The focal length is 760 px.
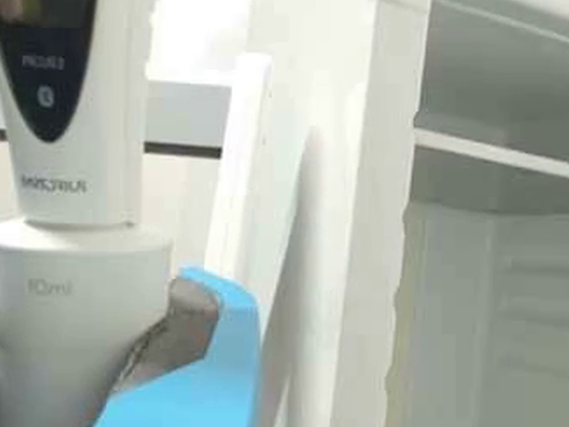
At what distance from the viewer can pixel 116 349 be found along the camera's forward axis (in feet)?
0.362

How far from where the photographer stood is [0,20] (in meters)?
0.103

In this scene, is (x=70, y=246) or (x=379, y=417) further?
(x=379, y=417)

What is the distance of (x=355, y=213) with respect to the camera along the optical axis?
1.303ft

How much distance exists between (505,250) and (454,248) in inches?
1.94

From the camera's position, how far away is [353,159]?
40.3cm

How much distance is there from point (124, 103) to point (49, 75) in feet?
0.033

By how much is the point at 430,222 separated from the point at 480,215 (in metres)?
0.058

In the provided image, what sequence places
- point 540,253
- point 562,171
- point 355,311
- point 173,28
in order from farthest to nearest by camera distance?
point 173,28 > point 540,253 > point 562,171 > point 355,311

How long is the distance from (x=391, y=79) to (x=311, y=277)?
0.119 m

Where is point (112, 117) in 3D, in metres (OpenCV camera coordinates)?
(-0.023, -0.013, 0.106)

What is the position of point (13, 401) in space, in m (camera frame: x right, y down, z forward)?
(-0.039, 0.027, 0.113)

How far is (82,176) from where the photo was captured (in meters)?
0.108

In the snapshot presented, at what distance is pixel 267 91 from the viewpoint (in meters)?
0.437

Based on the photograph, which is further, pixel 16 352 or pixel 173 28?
pixel 173 28

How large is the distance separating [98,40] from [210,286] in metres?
0.049

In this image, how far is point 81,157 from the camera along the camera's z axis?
10.7 cm

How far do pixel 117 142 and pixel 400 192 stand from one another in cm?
31.1

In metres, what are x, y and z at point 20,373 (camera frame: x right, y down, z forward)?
(-0.037, 0.023, 0.111)

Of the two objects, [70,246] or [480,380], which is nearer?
[70,246]

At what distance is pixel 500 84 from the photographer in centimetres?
59.5

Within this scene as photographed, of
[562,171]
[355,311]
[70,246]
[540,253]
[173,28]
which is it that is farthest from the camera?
[173,28]

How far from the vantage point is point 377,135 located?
40.2 cm
